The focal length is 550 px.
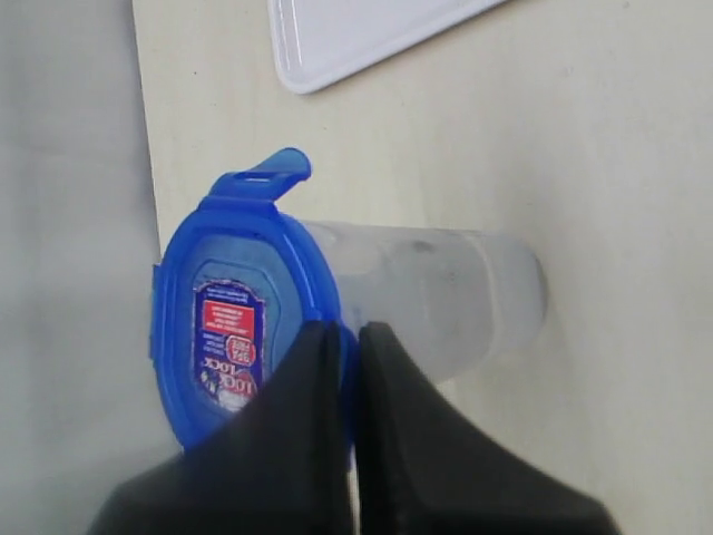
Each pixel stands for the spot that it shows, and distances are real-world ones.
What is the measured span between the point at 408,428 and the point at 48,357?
18.38 inches

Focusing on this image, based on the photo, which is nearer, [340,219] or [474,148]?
[474,148]

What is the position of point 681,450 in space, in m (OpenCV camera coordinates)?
(0.144, 0.092, 0.244)

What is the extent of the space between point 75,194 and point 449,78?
0.36 meters

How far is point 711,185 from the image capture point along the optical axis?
0.23 meters

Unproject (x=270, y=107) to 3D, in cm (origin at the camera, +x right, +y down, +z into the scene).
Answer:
(-6.5, -10.4, 42.4)

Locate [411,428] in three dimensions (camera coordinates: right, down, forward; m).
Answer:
(0.008, 0.025, 0.075)

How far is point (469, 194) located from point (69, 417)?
378 mm

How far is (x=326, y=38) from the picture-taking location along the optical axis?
0.38 m

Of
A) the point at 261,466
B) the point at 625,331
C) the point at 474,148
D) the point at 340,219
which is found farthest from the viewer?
the point at 340,219

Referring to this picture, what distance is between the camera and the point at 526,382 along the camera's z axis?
29.1 cm

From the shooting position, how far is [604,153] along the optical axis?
0.26m

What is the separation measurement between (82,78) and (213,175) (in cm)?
17.0

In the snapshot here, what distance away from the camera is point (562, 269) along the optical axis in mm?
277

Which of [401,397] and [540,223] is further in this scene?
[540,223]

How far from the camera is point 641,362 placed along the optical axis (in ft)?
0.83

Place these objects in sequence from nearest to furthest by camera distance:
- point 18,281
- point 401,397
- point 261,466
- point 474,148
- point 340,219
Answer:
1. point 261,466
2. point 401,397
3. point 474,148
4. point 340,219
5. point 18,281

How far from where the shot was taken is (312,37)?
1.274 feet

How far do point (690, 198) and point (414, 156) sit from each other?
148 millimetres

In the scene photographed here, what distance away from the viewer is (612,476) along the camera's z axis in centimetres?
26.4

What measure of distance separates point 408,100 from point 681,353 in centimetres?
19.9

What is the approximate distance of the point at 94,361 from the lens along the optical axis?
1.582 feet

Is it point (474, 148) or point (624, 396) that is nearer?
point (624, 396)
